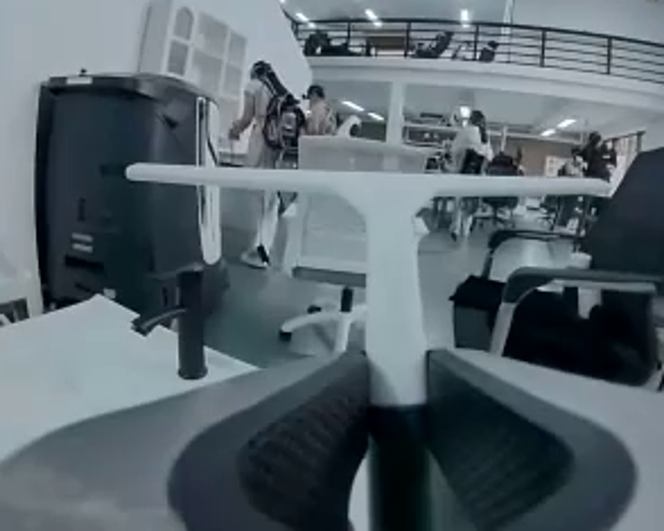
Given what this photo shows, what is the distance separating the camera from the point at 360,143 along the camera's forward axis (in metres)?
1.02

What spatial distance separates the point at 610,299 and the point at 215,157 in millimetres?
1622

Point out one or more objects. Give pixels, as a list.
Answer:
- handle [394, 335]
- bar [333, 177]

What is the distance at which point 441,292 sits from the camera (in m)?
2.10

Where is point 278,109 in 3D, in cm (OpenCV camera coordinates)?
(-36.6, -98.6, 204.3)

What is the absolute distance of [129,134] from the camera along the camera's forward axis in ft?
3.48

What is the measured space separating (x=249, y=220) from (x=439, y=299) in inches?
75.45

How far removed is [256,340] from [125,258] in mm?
603

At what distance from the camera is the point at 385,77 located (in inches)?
198.24

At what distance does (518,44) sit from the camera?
418.1 centimetres

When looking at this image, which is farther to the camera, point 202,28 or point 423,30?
point 423,30

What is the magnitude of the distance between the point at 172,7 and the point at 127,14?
1.092 ft

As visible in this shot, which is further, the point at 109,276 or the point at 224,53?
the point at 224,53

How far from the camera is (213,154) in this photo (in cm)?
148.5

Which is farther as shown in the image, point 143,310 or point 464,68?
point 464,68

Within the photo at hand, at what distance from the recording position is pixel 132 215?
1142 mm

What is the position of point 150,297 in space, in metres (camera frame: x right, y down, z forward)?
(-0.666, 0.135, 1.237)

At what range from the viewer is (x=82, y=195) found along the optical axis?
1.12 meters
